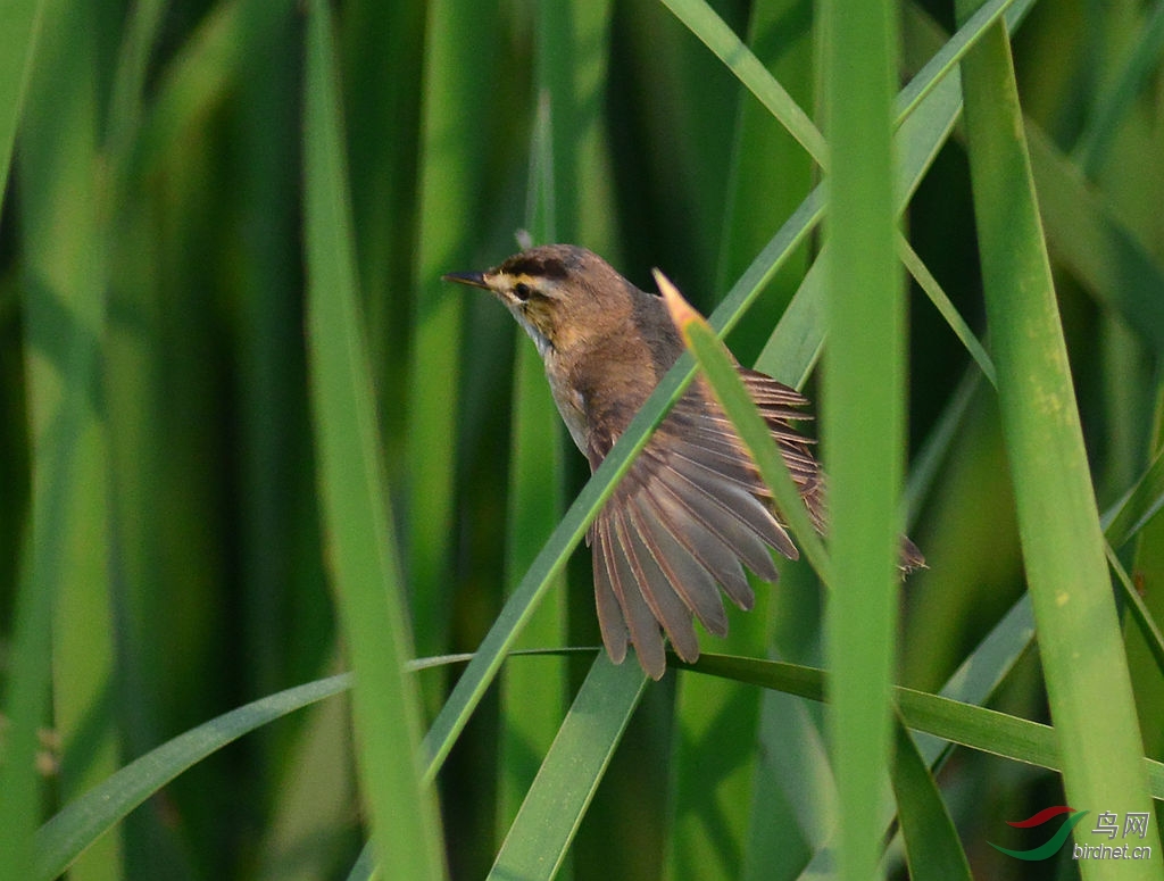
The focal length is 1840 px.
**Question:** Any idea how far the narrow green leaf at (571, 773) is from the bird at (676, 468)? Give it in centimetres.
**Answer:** 11.9

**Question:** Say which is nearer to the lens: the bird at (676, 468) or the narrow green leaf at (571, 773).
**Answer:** narrow green leaf

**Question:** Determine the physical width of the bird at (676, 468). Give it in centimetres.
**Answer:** 5.7

